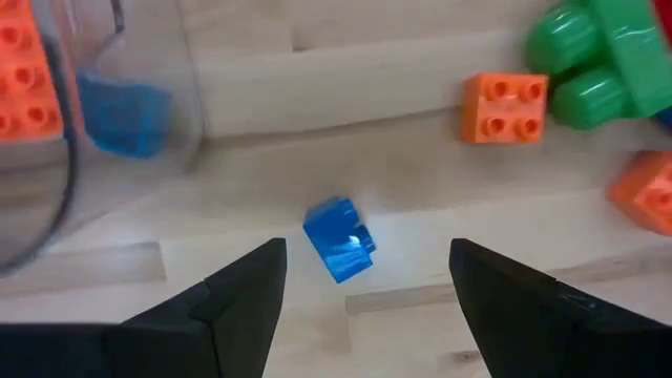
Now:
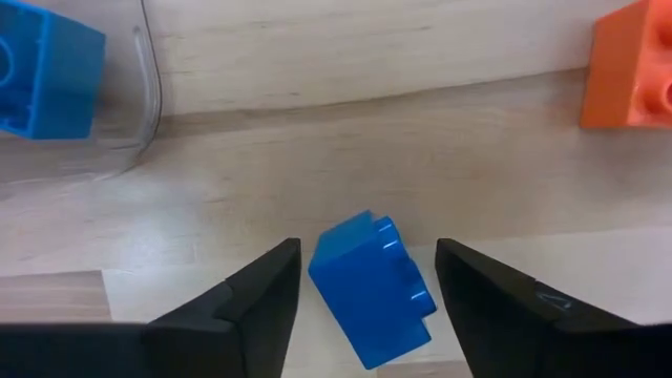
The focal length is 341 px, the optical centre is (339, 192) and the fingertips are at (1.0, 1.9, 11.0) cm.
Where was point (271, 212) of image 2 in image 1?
[275, 198]
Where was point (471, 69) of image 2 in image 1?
[398, 107]
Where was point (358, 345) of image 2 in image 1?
[332, 268]
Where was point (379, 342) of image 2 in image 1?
[344, 268]
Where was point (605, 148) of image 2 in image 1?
[476, 153]
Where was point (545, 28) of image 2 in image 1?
[438, 83]
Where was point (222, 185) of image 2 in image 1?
[243, 182]
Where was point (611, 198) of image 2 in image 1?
[483, 183]
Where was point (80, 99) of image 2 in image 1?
[161, 134]
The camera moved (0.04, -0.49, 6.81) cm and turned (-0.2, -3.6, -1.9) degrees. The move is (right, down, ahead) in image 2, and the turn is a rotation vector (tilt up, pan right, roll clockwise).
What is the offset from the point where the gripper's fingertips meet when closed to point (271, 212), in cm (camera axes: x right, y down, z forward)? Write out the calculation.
Same point in image 1: (275, 198)
Lens distortion: small
Without the rotation = (275, 198) rotated by (0.2, 3.6, 1.9) degrees = (297, 195)
Parallax in x = 297 − 271 = 26 px
Pixels from centre = 297 − 339 = -42 px
Depth = (focal length × move right − pixels from centre × move ahead) ÷ parallax = (341 × 0.04 − (-42) × 6.81) ÷ 26 = (13.64 − (-286.02)) ÷ 26 = 299.66 ÷ 26 = 11.5 cm
Right of the camera = (x − centre x) × depth ÷ focal length = (271 − 339) × 11.5 ÷ 341 = -2.3 cm
Down from the camera = (y − centre y) × depth ÷ focal length = (212 − 192) × 11.5 ÷ 341 = 0.7 cm
Offset = (right, down, depth) − fingertips = (-2.3, 0.7, 11.5) − (1.0, 1.9, 11.0) = (-3.3, -1.2, 0.5) cm
Between the fingers? maybe
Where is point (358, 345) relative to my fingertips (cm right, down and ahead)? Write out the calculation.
Same point in image 1: (332, 268)
Lens distortion: small
Without the rotation = (332, 268) rotated by (0.2, 3.6, 1.9) degrees = (351, 267)
Parallax in y = 267 − 345 = -78 px
Pixels from centre = 267 − 192 = 75 px
Depth = (focal length × move down − pixels from centre × move ahead) ÷ parallax = (341 × (-0.49) − 75 × 6.81) ÷ (-78) = (-167.09 − 510.75) ÷ (-78) = -677.84 ÷ (-78) = 8.7 cm
Right of the camera = (x − centre x) × depth ÷ focal length = (358 − 339) × 8.7 ÷ 341 = 0.5 cm
Down from the camera = (y − centre y) × depth ÷ focal length = (345 − 192) × 8.7 ÷ 341 = 3.9 cm
Offset = (right, down, depth) − fingertips = (0.5, 3.9, 8.7) − (1.0, 1.9, 11.0) = (-0.5, 2.0, -2.3) cm
Between the fingers? maybe
